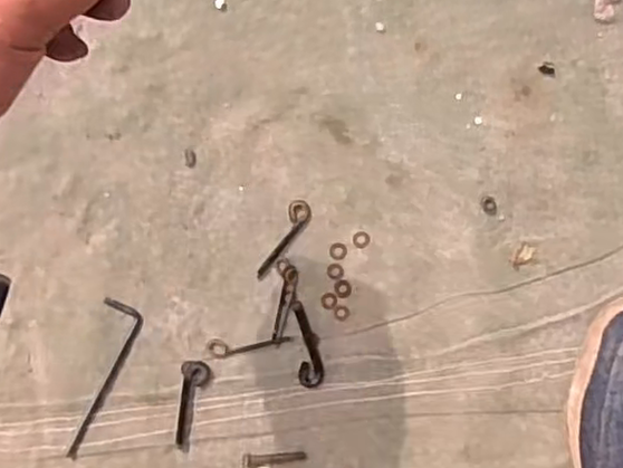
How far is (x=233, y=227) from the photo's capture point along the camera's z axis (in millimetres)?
533

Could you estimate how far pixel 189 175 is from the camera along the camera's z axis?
0.520 metres

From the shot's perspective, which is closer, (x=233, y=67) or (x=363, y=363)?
(x=233, y=67)

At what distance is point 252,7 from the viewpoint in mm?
499

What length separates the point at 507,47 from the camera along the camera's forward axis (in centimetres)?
52.4

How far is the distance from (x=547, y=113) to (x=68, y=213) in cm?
34.0

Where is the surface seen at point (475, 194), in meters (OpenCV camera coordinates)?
(0.117, -0.028, 0.544)

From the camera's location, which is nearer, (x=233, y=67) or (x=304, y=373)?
(x=233, y=67)

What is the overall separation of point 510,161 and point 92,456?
14.19 inches

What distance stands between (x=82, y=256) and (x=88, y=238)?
13mm

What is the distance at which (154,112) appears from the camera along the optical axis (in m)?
0.506

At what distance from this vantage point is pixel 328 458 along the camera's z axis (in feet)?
1.884

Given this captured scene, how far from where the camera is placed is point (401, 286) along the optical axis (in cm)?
55.5

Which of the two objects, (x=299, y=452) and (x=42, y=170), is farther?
(x=299, y=452)

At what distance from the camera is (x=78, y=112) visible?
1.649 feet

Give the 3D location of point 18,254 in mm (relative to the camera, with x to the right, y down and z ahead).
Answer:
(-197, 13, 516)

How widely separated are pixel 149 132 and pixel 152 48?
56 mm

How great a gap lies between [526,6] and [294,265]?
243 millimetres

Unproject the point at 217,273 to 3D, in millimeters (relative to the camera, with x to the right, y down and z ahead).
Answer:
(-66, 27, 539)

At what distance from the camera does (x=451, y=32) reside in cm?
52.0

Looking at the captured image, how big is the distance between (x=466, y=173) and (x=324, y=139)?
0.105 m
